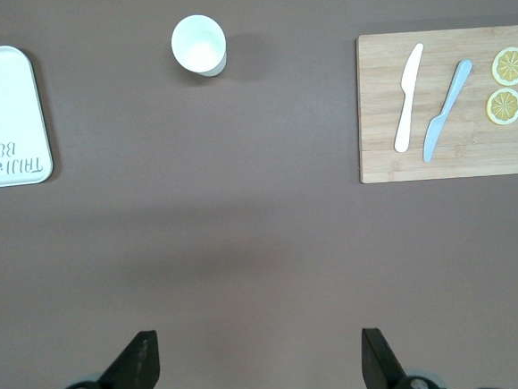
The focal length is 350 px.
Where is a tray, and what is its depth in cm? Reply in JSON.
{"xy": [17, 119], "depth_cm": 57.1}
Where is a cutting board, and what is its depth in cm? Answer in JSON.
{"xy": [459, 105], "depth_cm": 57.2}
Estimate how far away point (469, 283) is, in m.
0.63
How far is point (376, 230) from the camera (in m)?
0.61
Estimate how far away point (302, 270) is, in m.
0.62
